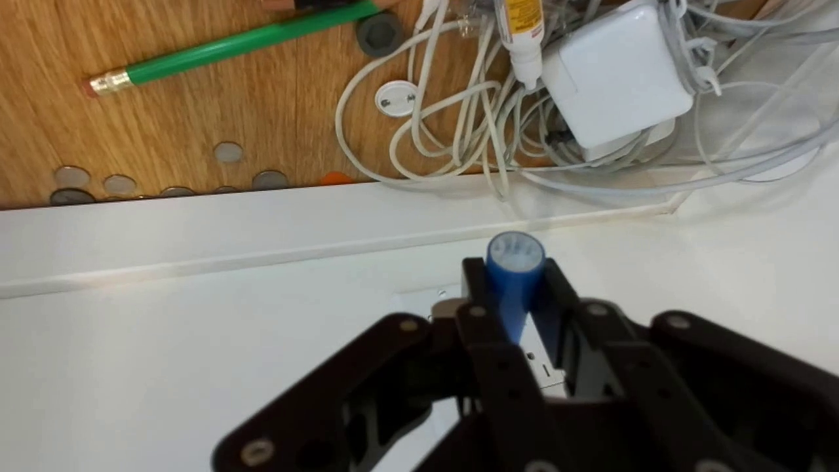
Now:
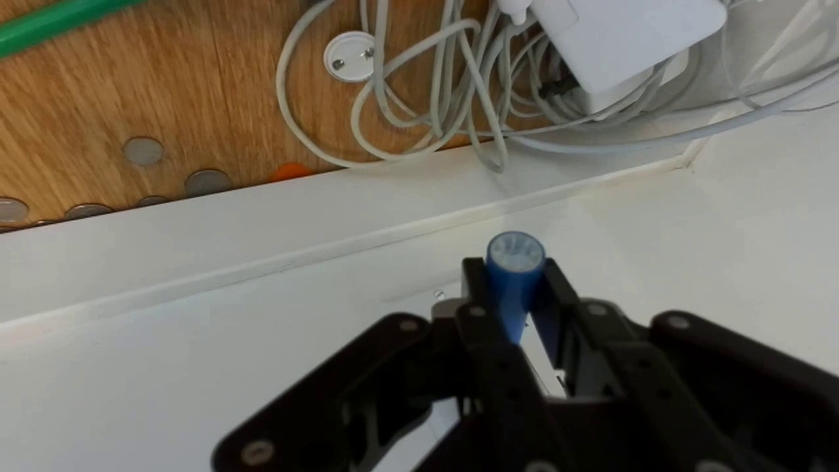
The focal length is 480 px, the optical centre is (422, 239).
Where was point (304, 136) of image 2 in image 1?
[350, 153]
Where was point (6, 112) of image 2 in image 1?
[141, 115]
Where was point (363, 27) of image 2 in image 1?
[408, 78]
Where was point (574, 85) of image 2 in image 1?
[573, 137]
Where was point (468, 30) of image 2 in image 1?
[489, 89]
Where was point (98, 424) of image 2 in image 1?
[175, 354]
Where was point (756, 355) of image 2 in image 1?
on the gripper
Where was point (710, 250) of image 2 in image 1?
[676, 287]
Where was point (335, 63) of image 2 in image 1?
[383, 101]
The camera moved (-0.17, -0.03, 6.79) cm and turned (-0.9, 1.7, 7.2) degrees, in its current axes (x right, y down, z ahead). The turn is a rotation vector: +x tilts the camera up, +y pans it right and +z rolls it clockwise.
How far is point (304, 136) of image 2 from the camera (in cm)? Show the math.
Same point in image 1: (350, 153)
Lens distortion: small
Corrected for the turn = (350, 153) rotated by (0.9, -1.7, -7.2) degrees = (324, 155)
Shift in x = 324 − 304 = 20 px
Pixels from centre = 324 − 422 = -98 px
Depth = (focal length × move right − pixels from centre × move ahead) / shift = (480 × (-0.17) − (-98) × 6.79) / 20 = (-81.6 − (-665.42)) / 20 = 583.82 / 20 = 29.2 cm
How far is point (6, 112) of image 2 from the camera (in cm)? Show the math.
Same point in image 1: (141, 115)
Lens distortion: small
Corrected for the turn = (141, 115) rotated by (0.9, -1.7, -7.2) degrees = (106, 143)
Shift in x = 106 − 6 = 100 px
Pixels from centre = 106 − 422 = -316 px
Depth = (focal length × move right − pixels from centre × move ahead) / shift = (480 × (-0.17) − (-316) × 6.79) / 100 = (-81.6 − (-2145.64)) / 100 = 2064.04 / 100 = 20.6 cm
